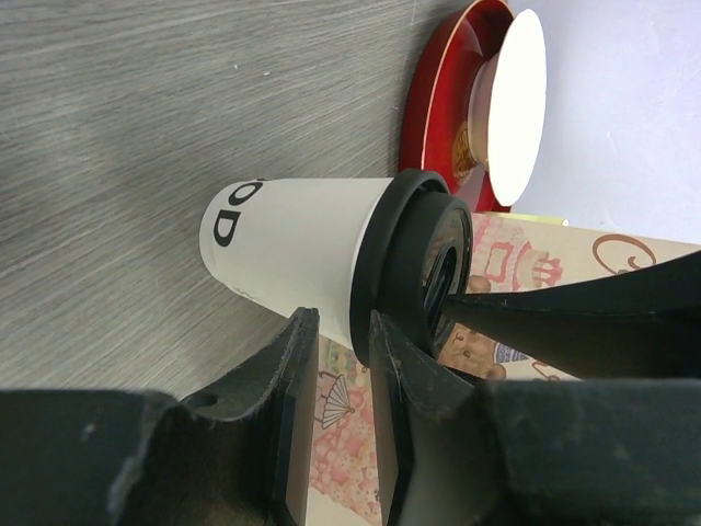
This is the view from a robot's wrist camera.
Query: Let me know the depth of the spot at (559, 256). No need to be exact.
Result: around 9 inches
Query: The spot at (245, 205) or the spot at (639, 436), farther from camera?
Result: the spot at (245, 205)
Query: Figure out whether the spot at (504, 272) or the spot at (0, 124) is nearer the camera.
Result: the spot at (0, 124)
Query: What's the z-distance of the spot at (277, 176) from the camera? No need to be exact.
Result: around 10 inches
Query: What distance separates the spot at (245, 205) from the spot at (559, 256)? No need to be exact.
Result: around 7 inches
Query: Tell me the distance from the viewpoint to the spot at (131, 58). No need to be exact.
Result: around 7 inches
Query: How far off is the spot at (131, 58) from the spot at (639, 436)? No need to be exact.
Result: around 8 inches
